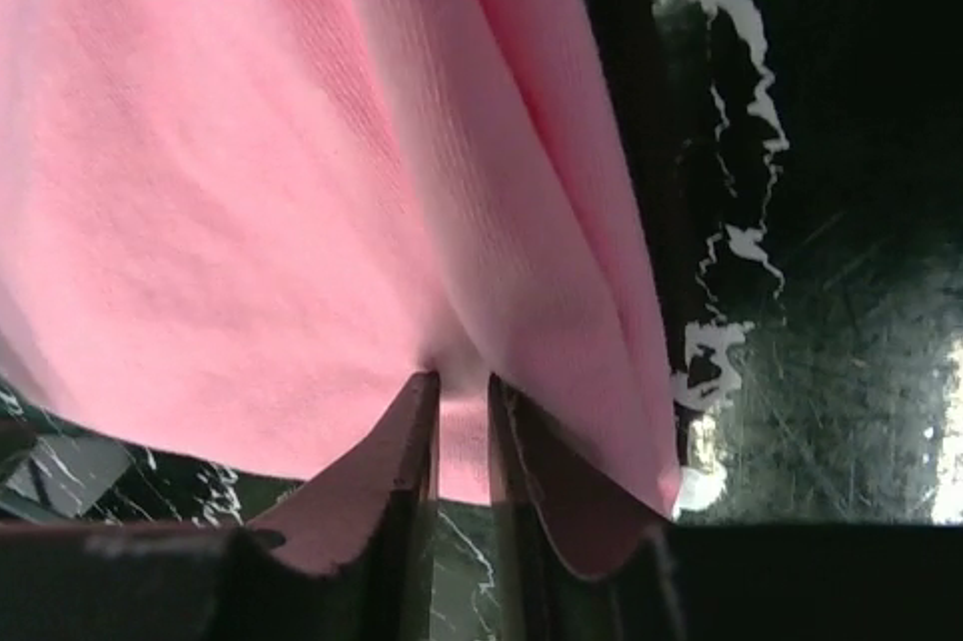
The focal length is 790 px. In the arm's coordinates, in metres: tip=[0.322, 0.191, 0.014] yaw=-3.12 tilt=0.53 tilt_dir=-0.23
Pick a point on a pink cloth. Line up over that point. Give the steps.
Pink cloth: pixel (220, 86)
Spot straight below the gripper: (462, 388)
Error right in the picture ~ -0.040 m
Error up in the picture ~ 0.056 m
Picture right, in the arm's axes = (cos(yaw), sin(yaw)) = (cos(-3.12), sin(-3.12)) = (-1.000, -0.022)
Picture up, in the arm's axes = (-sin(yaw), cos(yaw)) = (0.022, -1.000)
Move = error right * picture right + error up * picture up = -0.040 * (-1.000, -0.022) + 0.056 * (0.022, -1.000) = (0.041, -0.055) m
New position = tip + move = (0.322, 0.191) + (0.041, -0.055) = (0.363, 0.136) m
Length of the move = sqrt(0.041**2 + (-0.055)**2) = 0.069 m
Lined up already (within 0.02 m)? 0.069 >= 0.02, so no
